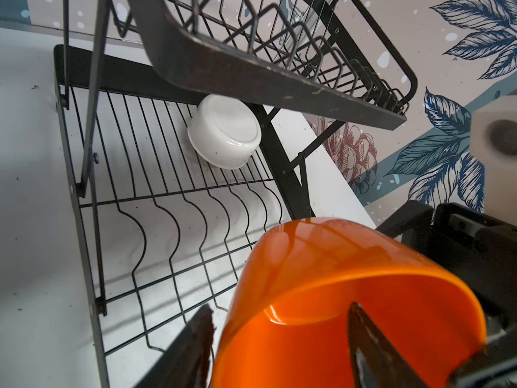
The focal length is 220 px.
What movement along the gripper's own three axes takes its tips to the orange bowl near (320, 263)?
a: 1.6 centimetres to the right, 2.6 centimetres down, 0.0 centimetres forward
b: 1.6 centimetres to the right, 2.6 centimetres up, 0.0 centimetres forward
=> b
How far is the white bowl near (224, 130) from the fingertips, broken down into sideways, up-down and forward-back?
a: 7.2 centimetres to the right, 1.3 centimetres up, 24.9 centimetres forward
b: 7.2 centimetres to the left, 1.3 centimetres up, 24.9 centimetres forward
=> b
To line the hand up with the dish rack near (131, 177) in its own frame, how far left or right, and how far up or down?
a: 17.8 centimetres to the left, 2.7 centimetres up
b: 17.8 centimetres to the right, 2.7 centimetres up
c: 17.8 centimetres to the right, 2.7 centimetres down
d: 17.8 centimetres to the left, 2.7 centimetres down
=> d
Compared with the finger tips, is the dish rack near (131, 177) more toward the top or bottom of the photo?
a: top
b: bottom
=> a
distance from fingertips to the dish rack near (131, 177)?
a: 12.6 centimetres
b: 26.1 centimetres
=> b
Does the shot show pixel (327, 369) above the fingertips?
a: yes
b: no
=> b
